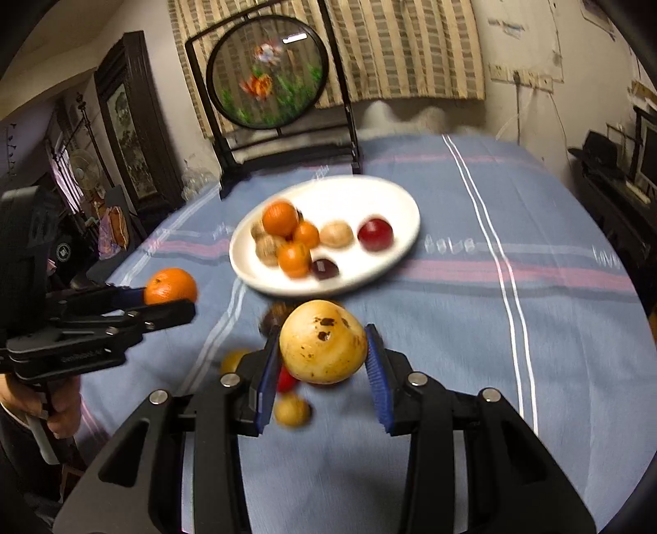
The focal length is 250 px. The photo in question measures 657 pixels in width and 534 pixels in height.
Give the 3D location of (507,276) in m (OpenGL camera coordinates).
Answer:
(0.192, -0.008, -0.215)

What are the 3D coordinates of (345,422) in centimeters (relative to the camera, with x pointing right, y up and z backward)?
(1.5, -11.7, -16.5)

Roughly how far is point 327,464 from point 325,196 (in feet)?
1.228

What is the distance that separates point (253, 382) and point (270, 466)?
13.5cm

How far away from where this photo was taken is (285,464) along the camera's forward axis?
5.73 inches

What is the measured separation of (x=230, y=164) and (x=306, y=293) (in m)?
0.529

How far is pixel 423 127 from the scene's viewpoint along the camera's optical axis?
95.4cm

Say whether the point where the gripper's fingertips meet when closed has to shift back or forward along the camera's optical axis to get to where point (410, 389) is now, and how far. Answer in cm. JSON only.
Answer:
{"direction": "back", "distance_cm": 5.9}

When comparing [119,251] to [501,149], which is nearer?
[501,149]

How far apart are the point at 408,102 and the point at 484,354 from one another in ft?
3.622

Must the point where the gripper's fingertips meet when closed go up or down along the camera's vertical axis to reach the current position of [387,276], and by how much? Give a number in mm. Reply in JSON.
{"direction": "up", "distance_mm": 27}

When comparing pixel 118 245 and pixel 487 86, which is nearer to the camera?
pixel 487 86

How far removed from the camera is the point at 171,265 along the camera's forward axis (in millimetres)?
394

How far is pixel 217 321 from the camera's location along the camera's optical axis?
0.905 ft

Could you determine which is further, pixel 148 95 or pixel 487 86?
pixel 148 95

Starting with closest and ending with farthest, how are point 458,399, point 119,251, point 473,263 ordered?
point 458,399
point 473,263
point 119,251

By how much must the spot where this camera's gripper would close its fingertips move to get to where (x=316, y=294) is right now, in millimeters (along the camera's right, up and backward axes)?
(-10, 10, -122)

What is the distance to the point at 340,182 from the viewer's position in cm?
40.8

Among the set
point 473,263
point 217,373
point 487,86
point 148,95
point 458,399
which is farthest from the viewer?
point 148,95

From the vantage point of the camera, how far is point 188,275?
0.551 ft

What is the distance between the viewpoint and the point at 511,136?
2.544ft

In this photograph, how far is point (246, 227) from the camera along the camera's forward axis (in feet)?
1.221

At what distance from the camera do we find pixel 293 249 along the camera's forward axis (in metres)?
0.275

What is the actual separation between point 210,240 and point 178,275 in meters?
0.286

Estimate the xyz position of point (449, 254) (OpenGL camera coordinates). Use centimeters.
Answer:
(14.3, 1.5, -26.5)

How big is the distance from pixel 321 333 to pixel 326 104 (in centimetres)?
104.8

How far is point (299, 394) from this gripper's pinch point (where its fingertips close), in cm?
9.5
